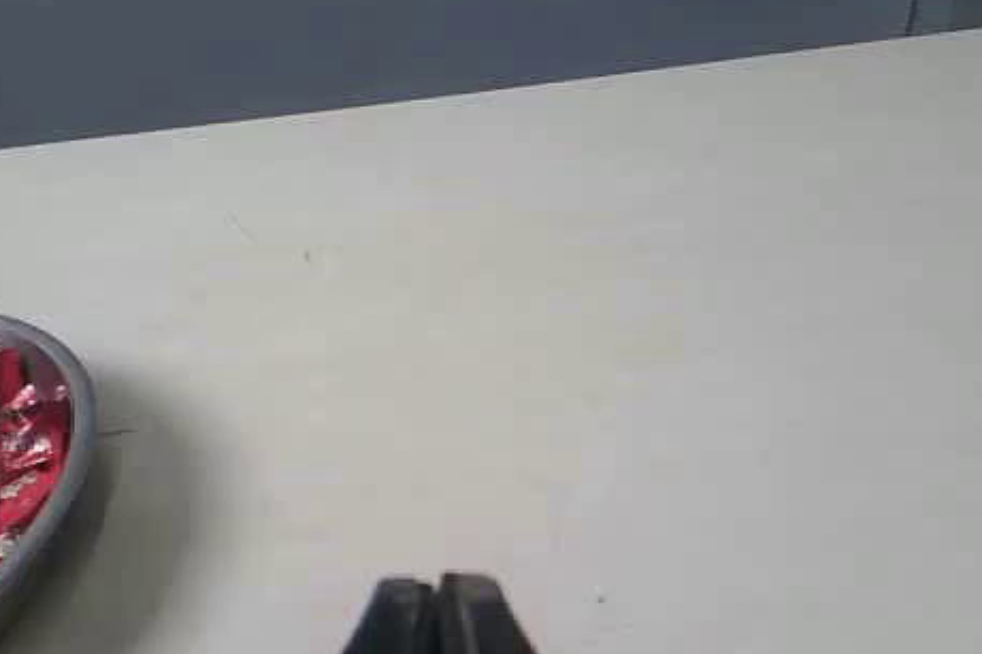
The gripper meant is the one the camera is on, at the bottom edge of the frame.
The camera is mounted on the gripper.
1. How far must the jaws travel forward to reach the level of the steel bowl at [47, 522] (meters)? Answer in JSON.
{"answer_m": 0.20}
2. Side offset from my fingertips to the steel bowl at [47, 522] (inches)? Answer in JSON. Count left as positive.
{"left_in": 5}
